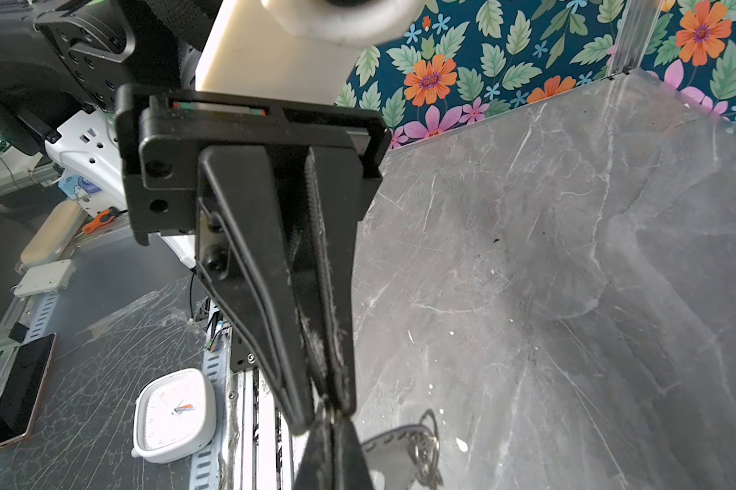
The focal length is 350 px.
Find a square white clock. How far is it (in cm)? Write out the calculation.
Location: (174, 405)
Endpoints: (135, 412), (215, 419)
Size in pixels = sqrt((215 - 135)^2 + (419 - 412)^2) = 80 px
Real size: about 10.3 cm
Depth = focal length * real size / size in pixels = 350 * 10.3 / 80 = 45.1 cm
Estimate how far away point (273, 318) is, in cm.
9.7
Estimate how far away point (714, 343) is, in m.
0.365
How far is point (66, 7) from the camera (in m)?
0.194
